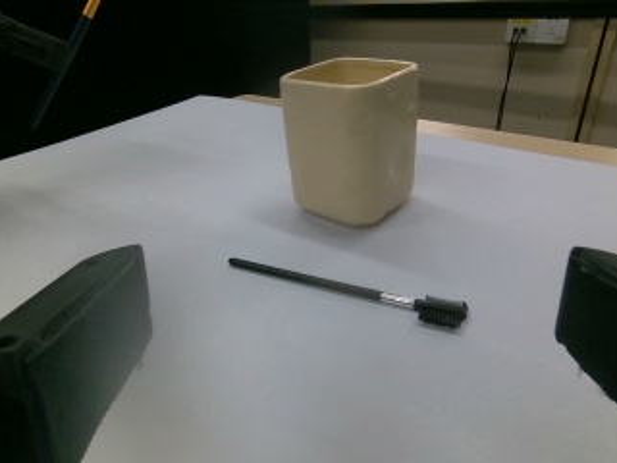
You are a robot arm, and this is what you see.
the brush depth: 27 centimeters.
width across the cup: 10 centimeters.
